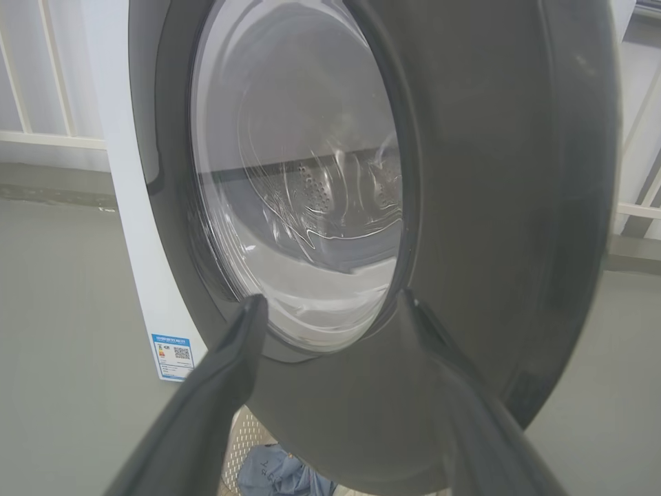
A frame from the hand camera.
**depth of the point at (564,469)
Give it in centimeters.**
approximately 53.8 centimeters

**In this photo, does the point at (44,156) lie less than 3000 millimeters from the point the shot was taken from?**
yep

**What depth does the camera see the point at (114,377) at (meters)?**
approximately 0.653 meters

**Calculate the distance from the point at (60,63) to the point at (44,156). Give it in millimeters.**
approximately 447 millimeters

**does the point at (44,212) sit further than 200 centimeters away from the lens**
nope

